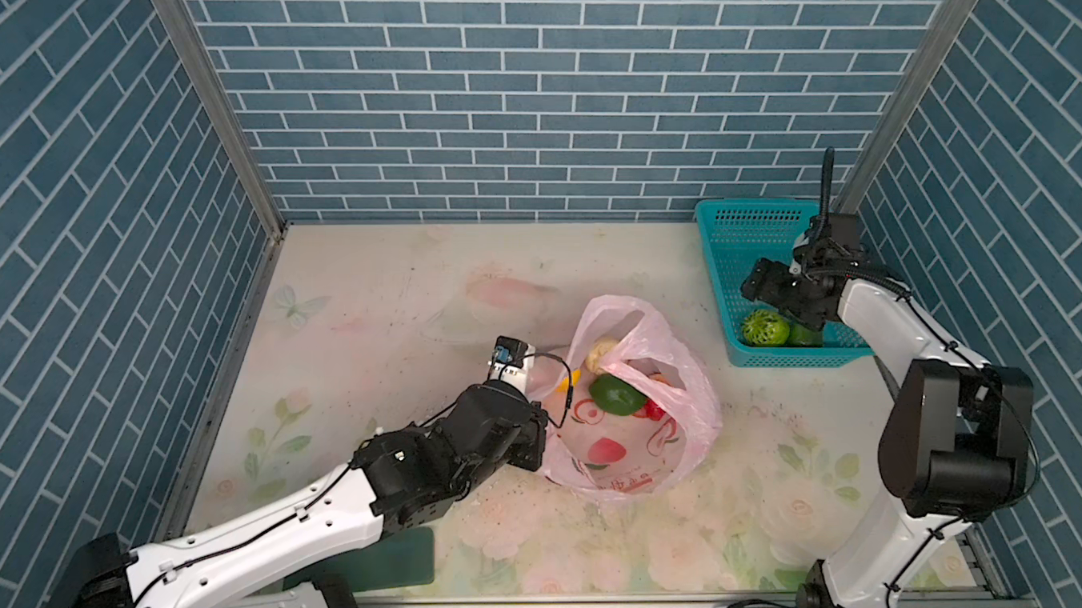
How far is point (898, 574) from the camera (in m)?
0.590
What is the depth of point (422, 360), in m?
1.043
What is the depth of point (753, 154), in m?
1.144
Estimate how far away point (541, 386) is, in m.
0.726
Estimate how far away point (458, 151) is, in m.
1.134
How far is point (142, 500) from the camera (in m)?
0.854
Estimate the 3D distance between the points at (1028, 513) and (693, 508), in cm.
43.8
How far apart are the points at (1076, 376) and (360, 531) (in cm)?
84.8
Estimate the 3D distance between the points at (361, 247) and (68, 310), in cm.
54.8
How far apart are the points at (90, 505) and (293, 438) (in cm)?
26.4
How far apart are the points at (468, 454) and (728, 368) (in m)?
0.608
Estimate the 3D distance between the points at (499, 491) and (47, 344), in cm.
60.4
